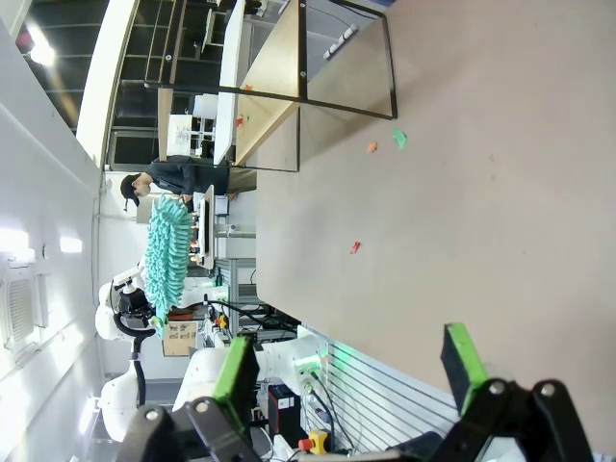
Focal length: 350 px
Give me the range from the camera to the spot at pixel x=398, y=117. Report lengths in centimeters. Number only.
49.2

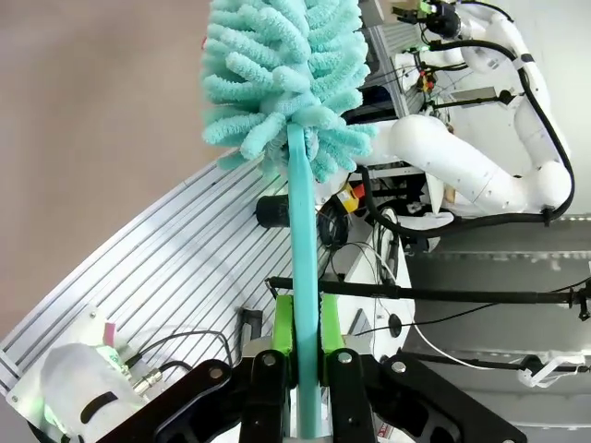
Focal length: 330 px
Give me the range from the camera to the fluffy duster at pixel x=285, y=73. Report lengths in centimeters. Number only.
11.1

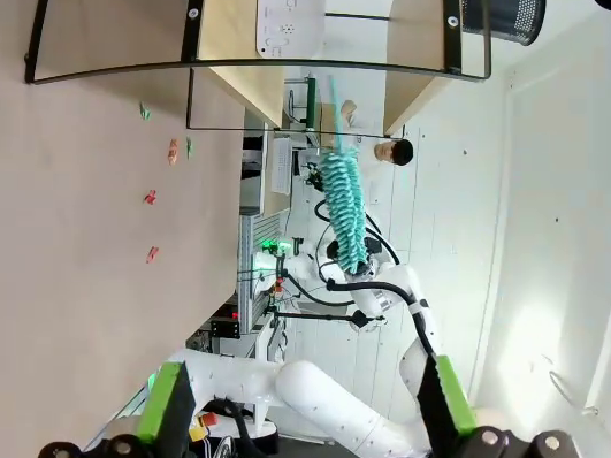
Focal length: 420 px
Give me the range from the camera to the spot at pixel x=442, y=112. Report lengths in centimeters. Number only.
362.5

